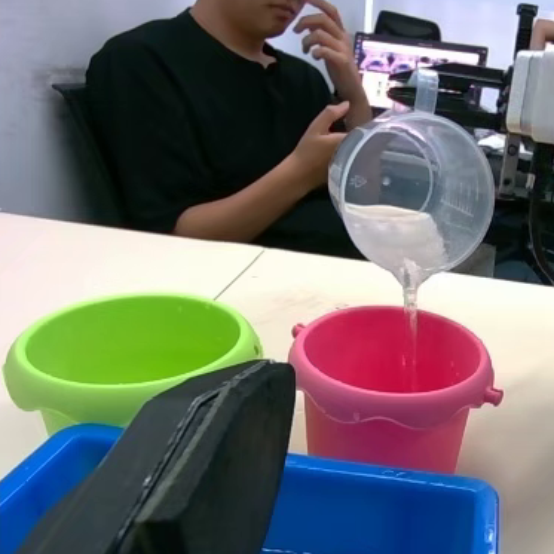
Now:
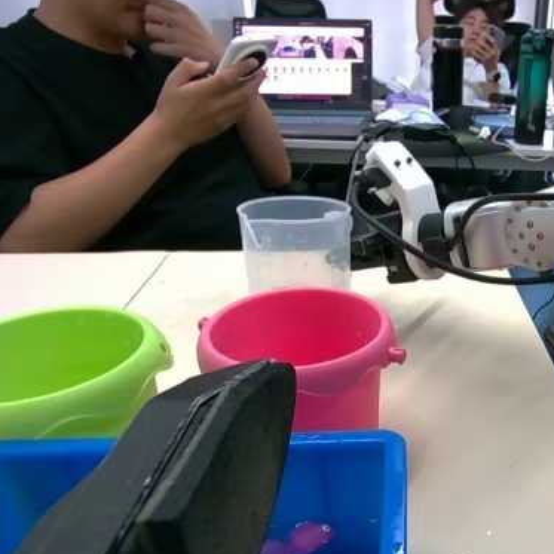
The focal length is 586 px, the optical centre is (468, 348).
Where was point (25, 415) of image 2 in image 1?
[117, 401]
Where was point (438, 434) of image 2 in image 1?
[516, 482]
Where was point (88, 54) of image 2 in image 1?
[222, 53]
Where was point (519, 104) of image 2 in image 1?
out of view
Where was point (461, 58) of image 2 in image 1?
out of view
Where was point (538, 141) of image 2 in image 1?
out of view
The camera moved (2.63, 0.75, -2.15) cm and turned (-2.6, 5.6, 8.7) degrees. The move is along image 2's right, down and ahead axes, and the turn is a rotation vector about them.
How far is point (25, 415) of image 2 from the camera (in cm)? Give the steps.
Same point in image 1: (117, 401)
Lens distortion: small
Corrected for the turn = (117, 401) rotated by (2.6, -5.6, -8.7) degrees = (48, 437)
Shift in x = 48 - 25 = 23 px
Pixels from centre = 48 - 468 = -420 px
Depth = (focal length × move right - pixels from centre × move ahead) / shift = (586 × 2.63 - (-420) × (-2.15)) / 23 = (1541.18 - 903) / 23 = 638.18 / 23 = 27.7 cm
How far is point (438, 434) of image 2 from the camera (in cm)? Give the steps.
Same point in image 1: (516, 482)
Lens distortion: small
Corrected for the turn = (516, 482) rotated by (2.6, -5.6, -8.7) degrees = (476, 449)
Shift in x = 476 - 438 = 38 px
Pixels from centre = 476 - 468 = 8 px
Depth = (focal length × move right - pixels from centre × move ahead) / shift = (586 × 2.63 - 8 × (-2.15)) / 38 = (1541.18 - (-17.2)) / 38 = 1558.38 / 38 = 41.0 cm
